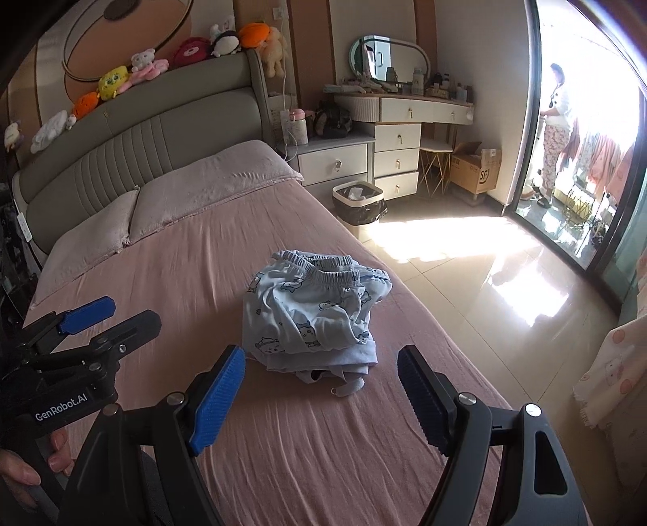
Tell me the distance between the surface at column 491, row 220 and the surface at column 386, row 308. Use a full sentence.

The vector from the surface at column 491, row 220 to the surface at column 386, row 308 has a length of 142.2 centimeters.

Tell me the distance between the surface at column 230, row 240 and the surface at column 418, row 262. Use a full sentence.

The vector from the surface at column 230, row 240 to the surface at column 418, row 262 has a length of 85.8 centimeters.

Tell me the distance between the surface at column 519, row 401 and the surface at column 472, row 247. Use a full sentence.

The vector from the surface at column 519, row 401 to the surface at column 472, row 247 has a length of 83.9 centimeters.

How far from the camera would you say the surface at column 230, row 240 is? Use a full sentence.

The surface at column 230, row 240 lies at roughly 61.9 centimeters from the camera.

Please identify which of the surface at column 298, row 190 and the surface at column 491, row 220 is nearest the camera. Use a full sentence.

Of the surface at column 298, row 190 and the surface at column 491, row 220, the lower depth value goes to the surface at column 298, row 190.

